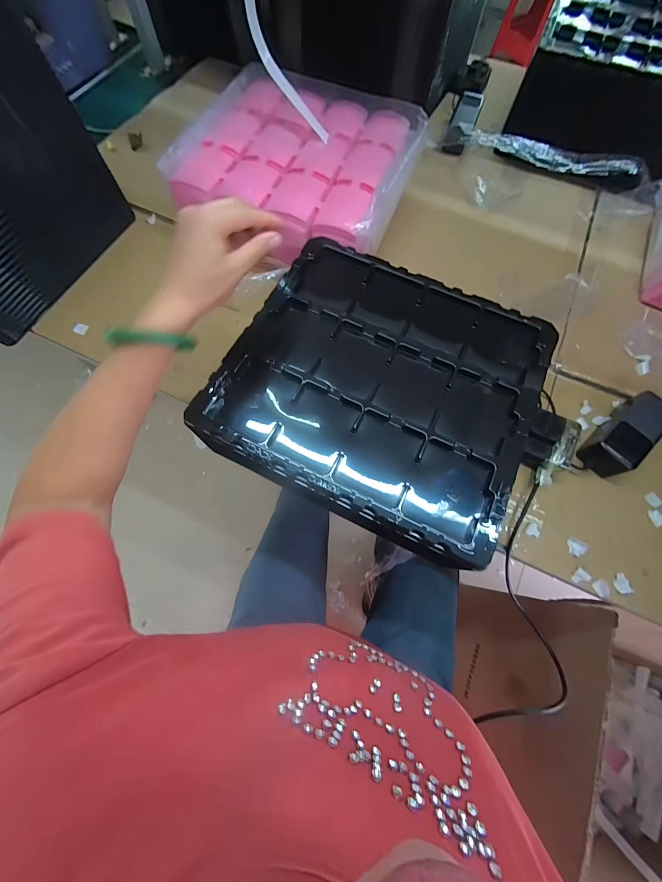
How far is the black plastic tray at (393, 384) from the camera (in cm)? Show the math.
Endpoints: (189, 402), (504, 520)
Actual span ≈ 43.7 cm
Span in pixels = √((504 - 189)² + (520 - 402)²) = 336 px
Focal length ≈ 320 px
Depth = focal length · actual span / span in pixels = 320 · 43.7 / 336 = 41.6 cm
